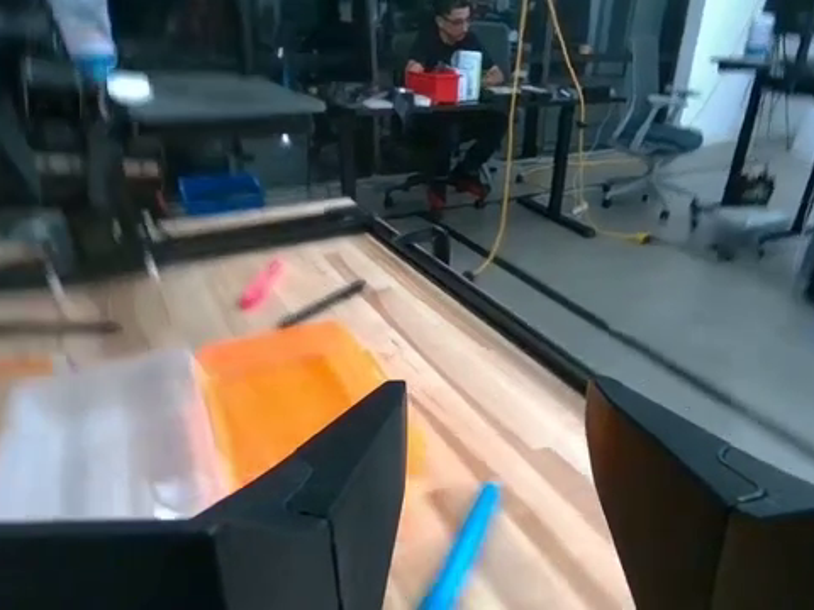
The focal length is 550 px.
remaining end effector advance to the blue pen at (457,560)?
~16.0 centimetres

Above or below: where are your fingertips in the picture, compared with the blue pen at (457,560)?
above

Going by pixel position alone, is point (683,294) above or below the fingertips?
above

